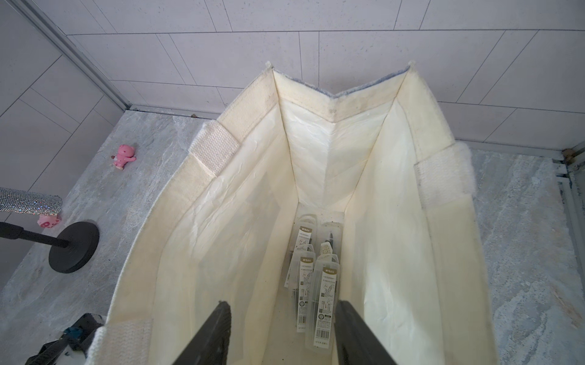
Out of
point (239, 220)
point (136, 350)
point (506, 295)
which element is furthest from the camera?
point (506, 295)

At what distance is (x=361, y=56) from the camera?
14.54 inches

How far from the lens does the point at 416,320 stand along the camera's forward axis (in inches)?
5.76

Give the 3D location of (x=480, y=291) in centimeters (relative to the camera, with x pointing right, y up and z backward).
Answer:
(10.9, -5.0, -11.3)

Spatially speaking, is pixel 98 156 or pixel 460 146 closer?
pixel 460 146

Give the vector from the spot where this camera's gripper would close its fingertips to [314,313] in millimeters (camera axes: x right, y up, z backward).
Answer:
(50, -129, -232)

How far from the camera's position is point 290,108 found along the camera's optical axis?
213 mm

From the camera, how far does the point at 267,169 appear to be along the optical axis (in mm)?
258

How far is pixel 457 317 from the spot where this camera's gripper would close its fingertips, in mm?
106

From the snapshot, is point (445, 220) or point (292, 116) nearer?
point (445, 220)

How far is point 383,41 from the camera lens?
0.342m

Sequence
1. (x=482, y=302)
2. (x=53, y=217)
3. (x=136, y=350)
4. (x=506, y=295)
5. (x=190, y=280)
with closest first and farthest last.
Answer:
1. (x=482, y=302)
2. (x=136, y=350)
3. (x=190, y=280)
4. (x=506, y=295)
5. (x=53, y=217)

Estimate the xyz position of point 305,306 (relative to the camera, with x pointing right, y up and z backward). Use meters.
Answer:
(0.037, -0.175, -0.340)

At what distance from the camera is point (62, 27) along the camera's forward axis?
1.633 feet

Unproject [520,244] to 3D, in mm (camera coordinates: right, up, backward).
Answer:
(408, -81, -352)

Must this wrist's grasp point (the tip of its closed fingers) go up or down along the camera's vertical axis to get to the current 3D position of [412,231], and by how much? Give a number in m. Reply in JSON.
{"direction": "up", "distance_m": 0.022}

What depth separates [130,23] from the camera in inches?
17.17

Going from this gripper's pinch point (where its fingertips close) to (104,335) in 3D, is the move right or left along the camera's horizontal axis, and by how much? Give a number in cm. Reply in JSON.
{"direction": "left", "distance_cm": 11.1}

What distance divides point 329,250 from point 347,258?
0.038m

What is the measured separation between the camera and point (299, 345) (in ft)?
1.075

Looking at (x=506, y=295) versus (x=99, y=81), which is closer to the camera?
(x=506, y=295)

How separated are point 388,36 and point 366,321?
391 mm

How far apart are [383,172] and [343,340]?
176 millimetres

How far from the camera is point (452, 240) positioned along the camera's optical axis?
0.438 feet

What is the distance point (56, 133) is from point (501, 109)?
3.449 feet

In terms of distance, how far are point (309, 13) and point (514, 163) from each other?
0.477m

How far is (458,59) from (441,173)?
0.317m
